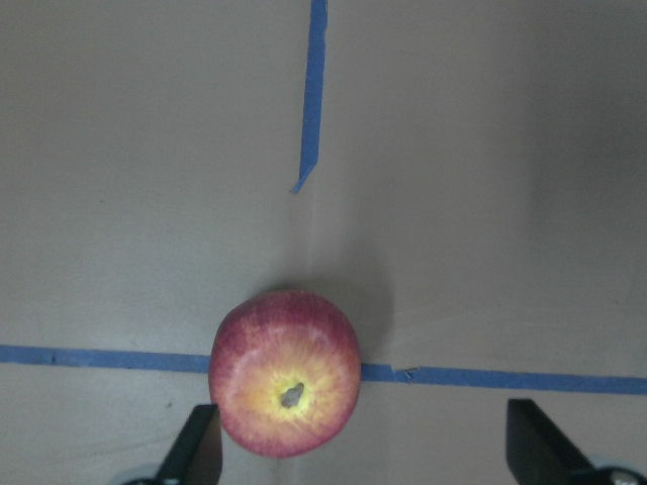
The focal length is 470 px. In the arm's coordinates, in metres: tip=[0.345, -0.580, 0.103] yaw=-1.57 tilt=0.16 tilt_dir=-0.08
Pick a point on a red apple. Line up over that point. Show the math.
Red apple: pixel (284, 366)
Where the gripper would land: (350, 375)
Offset right in the image ~ -0.029 m
Offset up in the image ~ 0.006 m
Image right, in the arm's axes = (cos(yaw), sin(yaw)) = (cos(-1.57), sin(-1.57)) = (0.001, -1.000)
Image up, in the arm's axes = (-sin(yaw), cos(yaw)) = (1.000, 0.001)
Move = offset right * image right + offset up * image up = -0.029 * (0.001, -1.000) + 0.006 * (1.000, 0.001) = (0.006, 0.029) m
New position = tip + move = (0.345, -0.580) + (0.006, 0.029) = (0.351, -0.551) m
Distance to move = sqrt(0.006**2 + 0.029**2) = 0.030 m
Lined up already (within 0.02 m)? 0.030 >= 0.02, so no
